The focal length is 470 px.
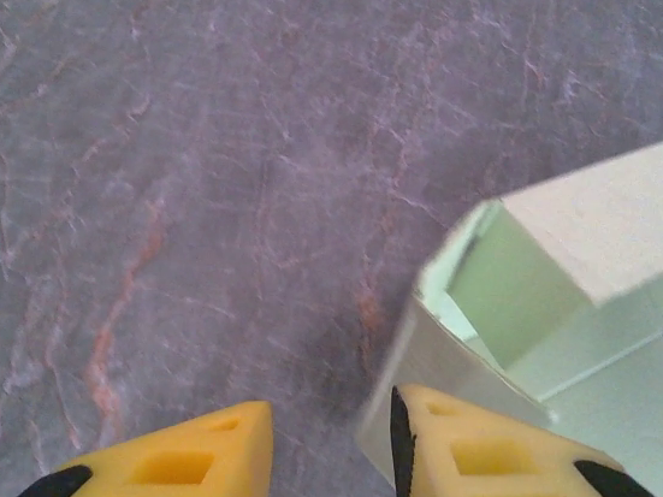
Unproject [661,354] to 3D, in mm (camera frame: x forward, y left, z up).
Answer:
(253, -175, -56)

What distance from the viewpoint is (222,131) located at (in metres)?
0.225

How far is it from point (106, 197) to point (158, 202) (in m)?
0.021

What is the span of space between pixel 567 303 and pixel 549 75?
0.744 ft

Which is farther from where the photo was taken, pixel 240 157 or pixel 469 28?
pixel 469 28

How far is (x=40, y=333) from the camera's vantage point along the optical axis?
0.179 metres

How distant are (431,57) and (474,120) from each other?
4.7cm

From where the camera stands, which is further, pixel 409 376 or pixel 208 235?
pixel 208 235

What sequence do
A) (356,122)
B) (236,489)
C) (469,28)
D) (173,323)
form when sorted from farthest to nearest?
(469,28), (356,122), (173,323), (236,489)

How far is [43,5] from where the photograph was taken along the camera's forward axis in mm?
221

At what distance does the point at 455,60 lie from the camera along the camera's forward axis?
28.1 centimetres

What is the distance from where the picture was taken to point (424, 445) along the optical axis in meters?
0.069

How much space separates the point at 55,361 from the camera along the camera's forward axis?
0.582 feet

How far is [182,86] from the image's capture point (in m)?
0.227

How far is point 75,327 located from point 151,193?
64 millimetres

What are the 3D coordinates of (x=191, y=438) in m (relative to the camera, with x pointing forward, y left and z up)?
(0.073, 0.021, -0.029)

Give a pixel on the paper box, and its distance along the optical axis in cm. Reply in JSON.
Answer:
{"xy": [548, 306], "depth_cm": 13.1}

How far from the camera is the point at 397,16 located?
11.02 inches
